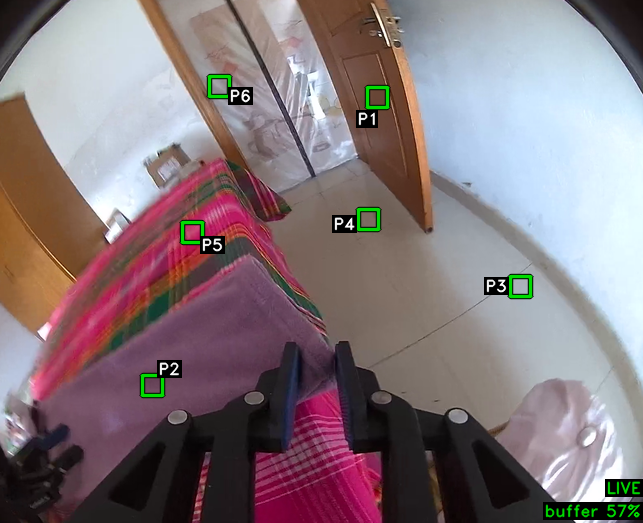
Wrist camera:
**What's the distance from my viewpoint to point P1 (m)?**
Approx. 0.930 m.

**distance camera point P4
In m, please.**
Approx. 1.323 m.

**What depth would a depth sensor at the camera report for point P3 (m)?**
Approx. 0.763 m.

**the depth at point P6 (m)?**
Approx. 1.246 m.

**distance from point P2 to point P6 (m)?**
Approx. 1.743 m.

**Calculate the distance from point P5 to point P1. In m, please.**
Approx. 1.033 m.

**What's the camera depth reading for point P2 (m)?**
Approx. 0.131 m.

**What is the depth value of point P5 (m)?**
Approx. 0.286 m.

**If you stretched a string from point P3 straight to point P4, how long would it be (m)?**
Approx. 0.832 m.

